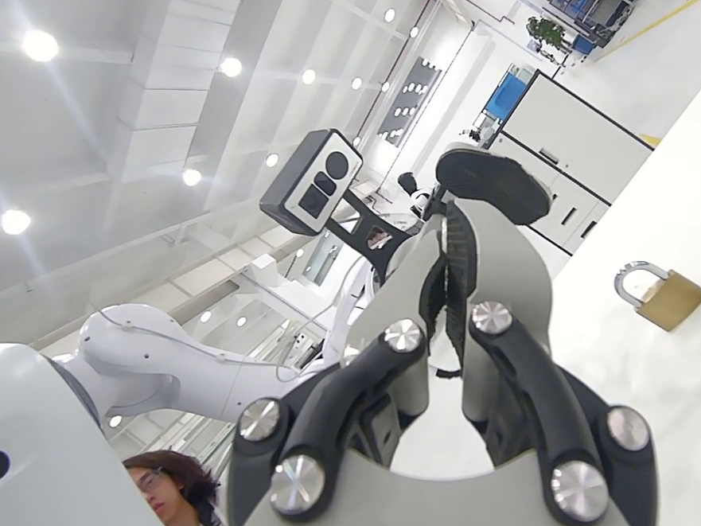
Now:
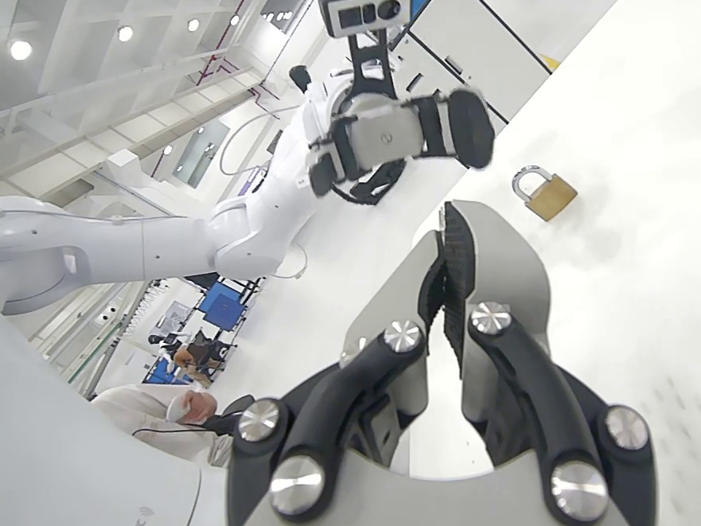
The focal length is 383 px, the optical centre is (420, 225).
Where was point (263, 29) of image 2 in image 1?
[379, 145]
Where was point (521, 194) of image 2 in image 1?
[628, 297]
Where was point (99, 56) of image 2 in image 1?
[251, 179]
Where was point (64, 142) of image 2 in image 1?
[220, 250]
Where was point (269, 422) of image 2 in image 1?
on the gripper
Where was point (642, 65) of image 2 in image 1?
out of view
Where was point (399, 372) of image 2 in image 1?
on the gripper
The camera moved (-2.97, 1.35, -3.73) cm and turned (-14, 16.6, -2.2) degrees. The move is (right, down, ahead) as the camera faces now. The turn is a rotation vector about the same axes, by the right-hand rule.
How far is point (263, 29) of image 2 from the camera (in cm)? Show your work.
In image 1: (379, 145)
Lens distortion: small
Corrected for the turn = (379, 145) rotated by (14, -16.6, 2.2) degrees = (255, 24)
Shift in x = 255 - 263 = -8 px, too small to triangulate
Depth ≈ 559.4 cm
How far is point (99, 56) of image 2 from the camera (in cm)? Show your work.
In image 1: (251, 179)
Lens distortion: too large to triangulate
Depth ≈ 390.8 cm
